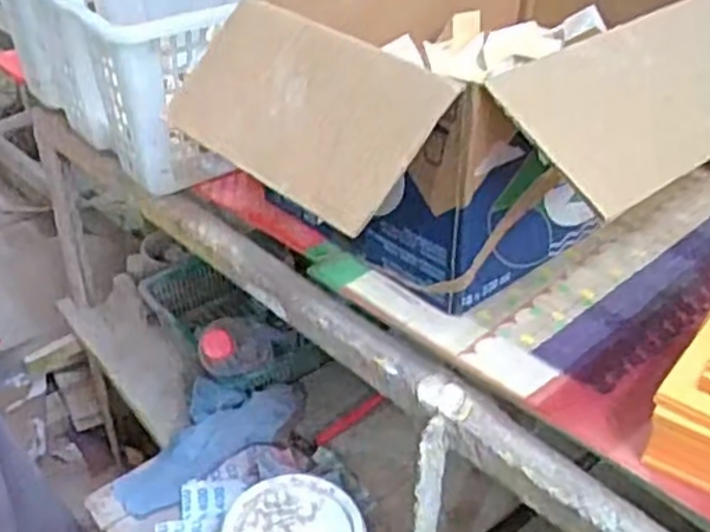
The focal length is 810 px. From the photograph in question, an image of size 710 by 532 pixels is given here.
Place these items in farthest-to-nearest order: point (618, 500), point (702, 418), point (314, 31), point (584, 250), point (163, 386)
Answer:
point (163, 386) > point (584, 250) > point (314, 31) > point (618, 500) > point (702, 418)

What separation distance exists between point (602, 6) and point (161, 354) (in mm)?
665

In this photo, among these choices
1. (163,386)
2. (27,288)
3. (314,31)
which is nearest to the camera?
(314,31)

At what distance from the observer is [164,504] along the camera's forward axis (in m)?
0.870

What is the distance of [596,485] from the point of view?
0.528 meters

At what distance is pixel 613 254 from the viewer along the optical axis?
0.694 m

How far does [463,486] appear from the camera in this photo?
2.880ft

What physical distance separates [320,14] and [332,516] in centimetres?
45.0

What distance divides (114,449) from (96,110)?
675mm

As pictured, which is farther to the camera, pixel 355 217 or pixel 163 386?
pixel 163 386

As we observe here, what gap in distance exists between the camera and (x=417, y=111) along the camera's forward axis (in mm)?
520

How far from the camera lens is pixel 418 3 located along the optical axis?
2.709 feet

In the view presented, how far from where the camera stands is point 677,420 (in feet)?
1.562

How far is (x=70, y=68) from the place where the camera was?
809mm

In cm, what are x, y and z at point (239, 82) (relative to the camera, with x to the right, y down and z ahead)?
(-8.5, -13.4, 60.6)

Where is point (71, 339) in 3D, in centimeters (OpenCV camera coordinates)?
(-39.0, 10.2, 111.3)

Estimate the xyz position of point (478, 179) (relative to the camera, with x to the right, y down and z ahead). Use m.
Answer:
(0.086, -0.059, 0.565)

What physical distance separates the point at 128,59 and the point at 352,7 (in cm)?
19.9

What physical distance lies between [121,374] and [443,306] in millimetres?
558

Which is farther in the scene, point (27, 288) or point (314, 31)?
point (27, 288)

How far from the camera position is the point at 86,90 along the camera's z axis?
2.599 feet

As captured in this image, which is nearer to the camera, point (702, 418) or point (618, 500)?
point (702, 418)

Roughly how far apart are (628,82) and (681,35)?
81 millimetres
